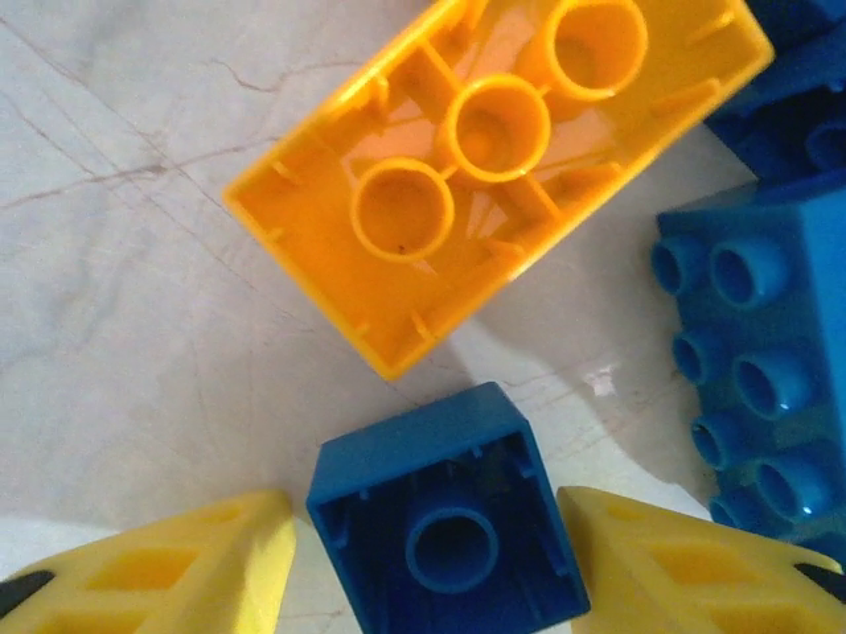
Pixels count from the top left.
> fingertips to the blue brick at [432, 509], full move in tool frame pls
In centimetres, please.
0.2 centimeters to the right, 1.6 centimeters up, 1.4 centimeters back
